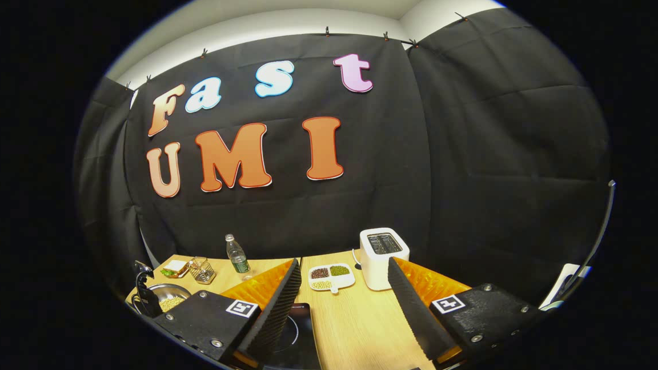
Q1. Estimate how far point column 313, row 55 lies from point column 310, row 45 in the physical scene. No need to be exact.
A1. 4 inches

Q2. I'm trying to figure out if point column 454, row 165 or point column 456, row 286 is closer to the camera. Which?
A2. point column 456, row 286

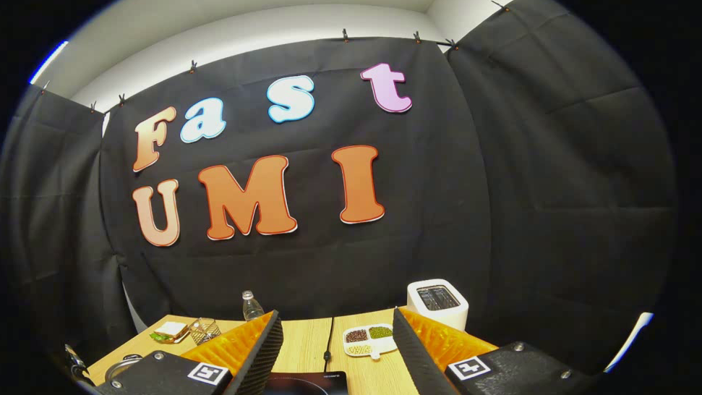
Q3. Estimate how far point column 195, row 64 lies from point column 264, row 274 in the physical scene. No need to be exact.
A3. 51 inches

